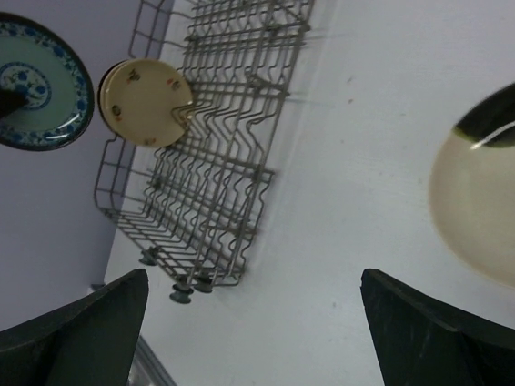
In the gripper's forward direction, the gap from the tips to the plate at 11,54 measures 30 centimeters.
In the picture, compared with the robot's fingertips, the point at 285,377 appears lower.
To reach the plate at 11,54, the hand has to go left.
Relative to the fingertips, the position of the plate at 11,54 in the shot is higher.
